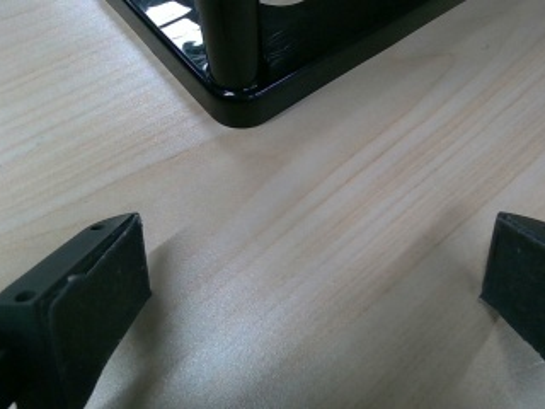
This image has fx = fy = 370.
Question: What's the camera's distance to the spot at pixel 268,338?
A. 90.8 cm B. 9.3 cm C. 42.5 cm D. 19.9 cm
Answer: B

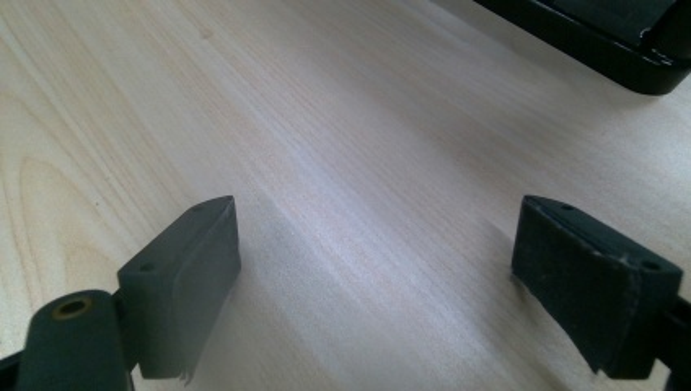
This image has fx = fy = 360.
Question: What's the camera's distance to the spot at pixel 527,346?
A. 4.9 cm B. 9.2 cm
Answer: B

